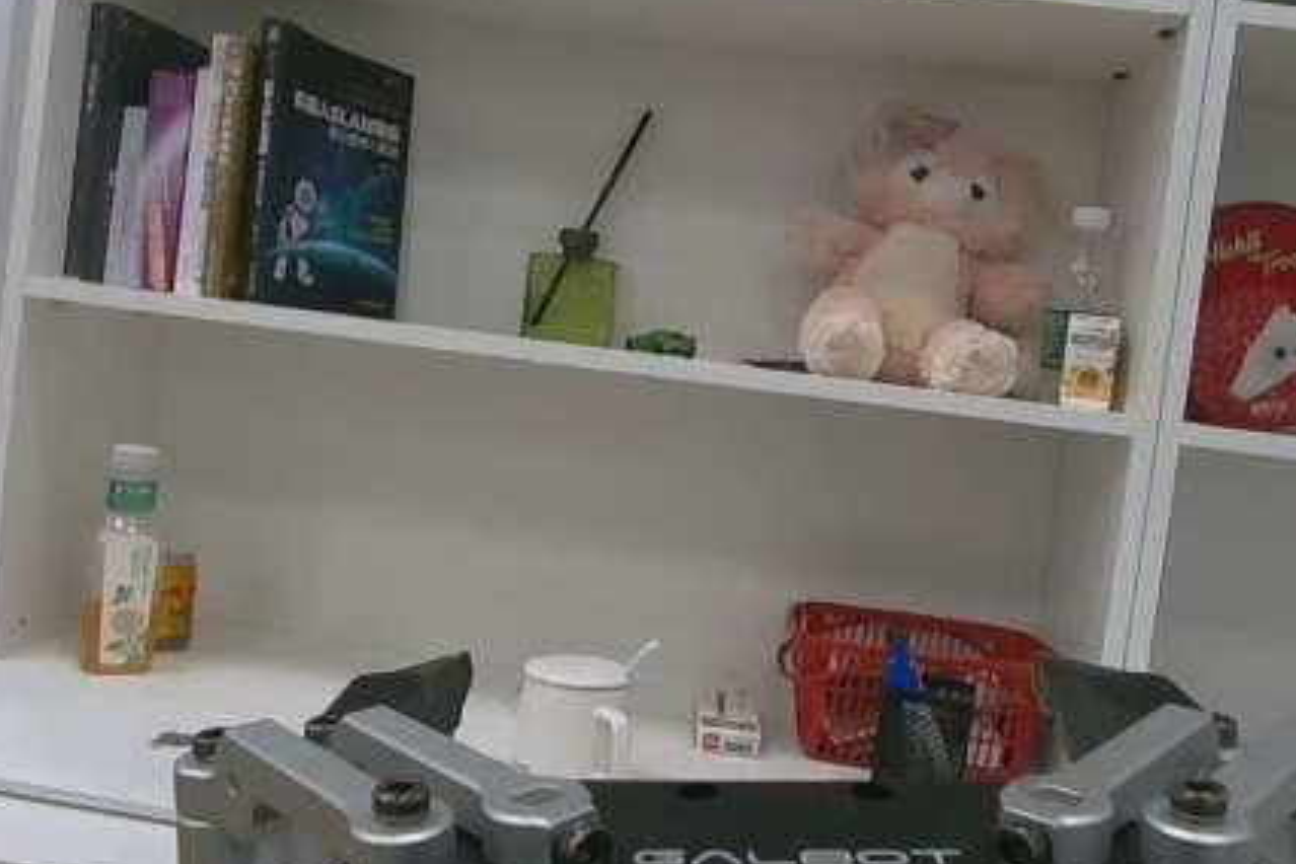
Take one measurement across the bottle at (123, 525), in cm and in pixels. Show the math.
True size ≈ 20.1 cm
Edges: (113, 671), (130, 444)
Size in the image = √((130 - 113)² + (671 - 444)²) = 228 px
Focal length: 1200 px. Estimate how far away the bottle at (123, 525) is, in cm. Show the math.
Depth = focal length · true size / size in the image = 1200 · 20.1 / 228 = 105.8 cm
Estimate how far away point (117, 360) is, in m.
1.186
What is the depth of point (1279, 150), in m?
1.171
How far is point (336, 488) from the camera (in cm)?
125.8
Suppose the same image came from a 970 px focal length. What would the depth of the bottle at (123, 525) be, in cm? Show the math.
Depth = focal length · true size / size in the image = 970 · 20.1 / 228 = 85.5 cm
